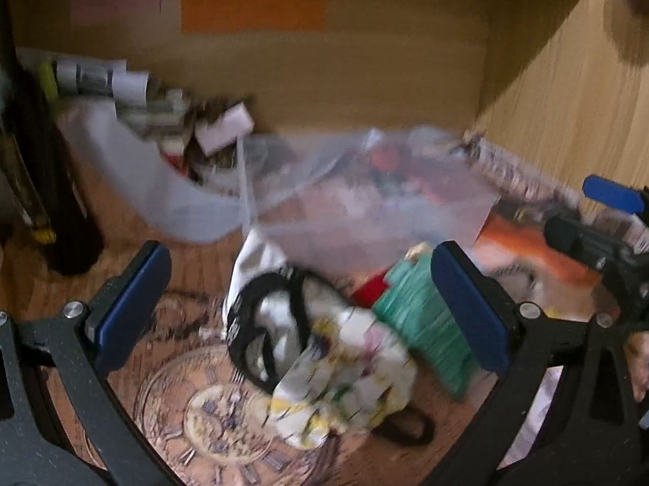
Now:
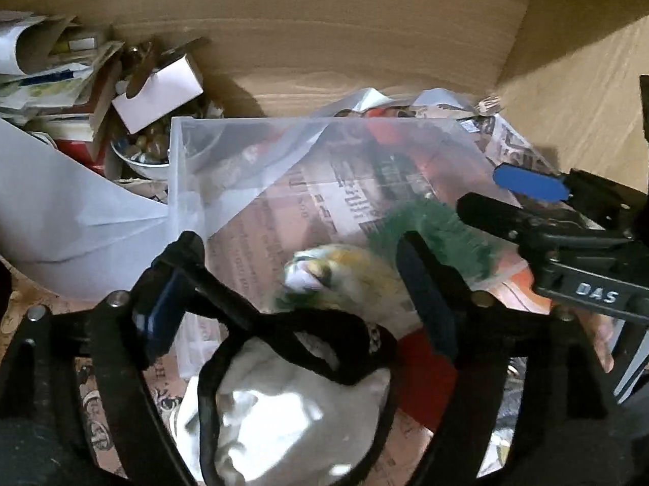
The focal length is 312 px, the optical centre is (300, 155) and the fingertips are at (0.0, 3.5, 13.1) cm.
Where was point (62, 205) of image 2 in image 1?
[159, 191]
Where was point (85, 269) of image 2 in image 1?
[171, 234]
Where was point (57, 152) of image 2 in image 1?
[160, 157]
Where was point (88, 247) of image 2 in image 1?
[174, 220]
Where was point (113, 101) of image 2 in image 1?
[195, 132]
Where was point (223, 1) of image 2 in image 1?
[262, 73]
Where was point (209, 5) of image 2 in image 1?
[254, 76]
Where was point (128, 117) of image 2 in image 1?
[204, 143]
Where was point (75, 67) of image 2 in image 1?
[175, 106]
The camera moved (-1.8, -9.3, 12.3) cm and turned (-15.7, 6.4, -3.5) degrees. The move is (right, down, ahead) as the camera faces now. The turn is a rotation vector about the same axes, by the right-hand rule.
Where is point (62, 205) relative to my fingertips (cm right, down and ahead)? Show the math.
Same point in image 1: (159, 191)
Lens distortion: too large to triangulate
Depth ≈ 17.8 cm
Right of the camera ≈ -17.6 cm
Down from the camera ≈ 3.7 cm
From the fingertips = (right, down, depth) − fingertips = (-17.6, 3.7, 17.8) − (0.0, 3.5, 13.1) = (-17.6, 0.2, 4.7) cm
Would closing now pinch that exact spot? no
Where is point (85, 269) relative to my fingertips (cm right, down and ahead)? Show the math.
Same point in image 1: (171, 234)
Lens distortion: too large to triangulate
Depth ≈ 17.6 cm
Right of the camera ≈ -15.7 cm
Down from the camera ≈ 8.4 cm
From the fingertips = (right, down, depth) − fingertips = (-15.7, 8.4, 17.6) − (0.0, 3.5, 13.1) = (-15.7, 4.9, 4.5) cm
Would closing now pinch that exact spot? no
